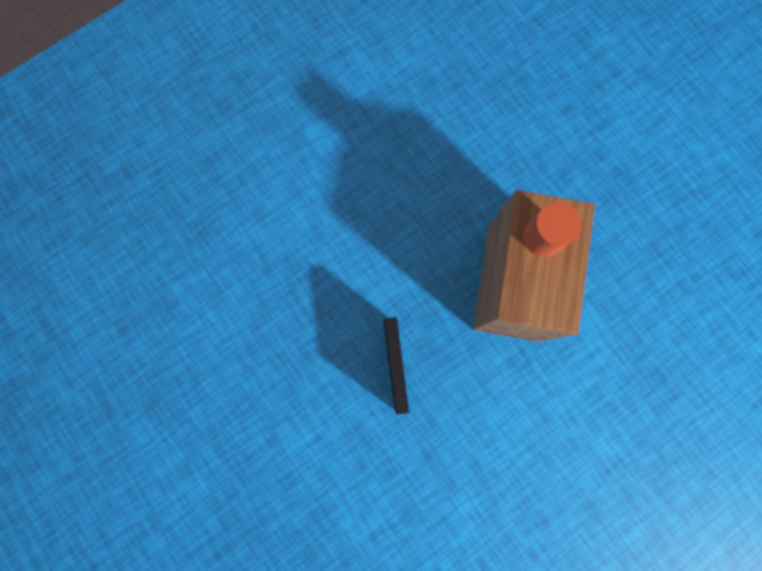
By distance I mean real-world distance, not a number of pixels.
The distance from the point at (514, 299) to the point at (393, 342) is 0.075 m.
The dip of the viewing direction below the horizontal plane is 81 degrees.
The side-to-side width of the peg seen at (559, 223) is 0.021 m.
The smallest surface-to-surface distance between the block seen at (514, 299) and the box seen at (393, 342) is 0.049 m.
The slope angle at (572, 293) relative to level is 0 degrees.
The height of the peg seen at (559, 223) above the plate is 0.027 m.
